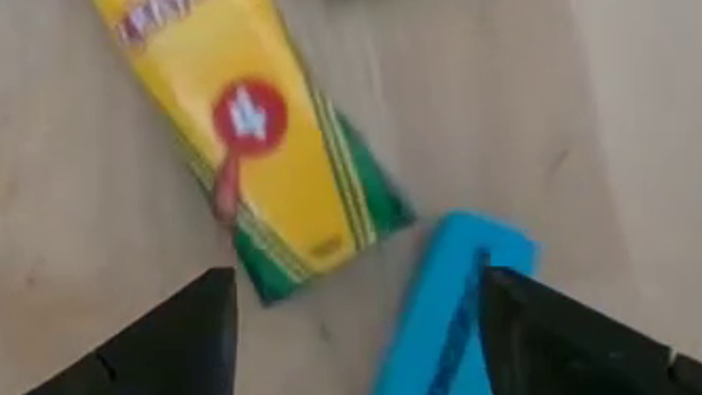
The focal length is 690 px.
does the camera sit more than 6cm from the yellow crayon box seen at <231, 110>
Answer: Yes
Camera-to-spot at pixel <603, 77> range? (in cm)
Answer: 16.5cm
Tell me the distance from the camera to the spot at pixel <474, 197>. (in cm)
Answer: 15.9cm
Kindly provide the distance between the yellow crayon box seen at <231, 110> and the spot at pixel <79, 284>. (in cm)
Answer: 5.2cm
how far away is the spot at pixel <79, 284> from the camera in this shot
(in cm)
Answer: 14.5cm
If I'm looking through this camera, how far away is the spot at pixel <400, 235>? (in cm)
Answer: 15.6cm
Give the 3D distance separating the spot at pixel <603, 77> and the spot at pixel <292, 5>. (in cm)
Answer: 7.5cm
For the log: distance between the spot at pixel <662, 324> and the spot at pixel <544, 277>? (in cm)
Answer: 3.0cm
